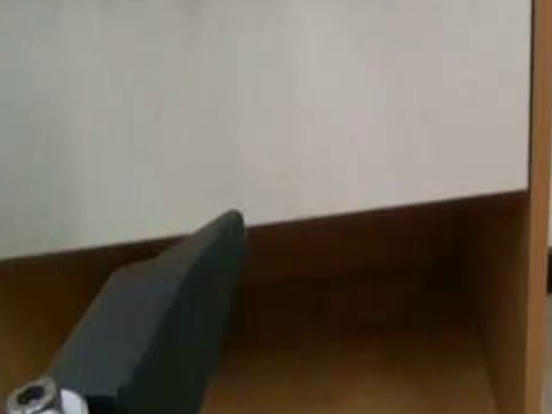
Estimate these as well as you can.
I want the one farther from the camera, the surface at (242, 343) or the surface at (522, 137).
=> surface at (242, 343)
Measure how far the surface at (302, 38) and the surface at (360, 147) are from each other. (in mm) A rough figure will do. Number only.
=> 56
what depth is the surface at (302, 38) at
(in mm) A rough figure will do. Number only.
=> 300
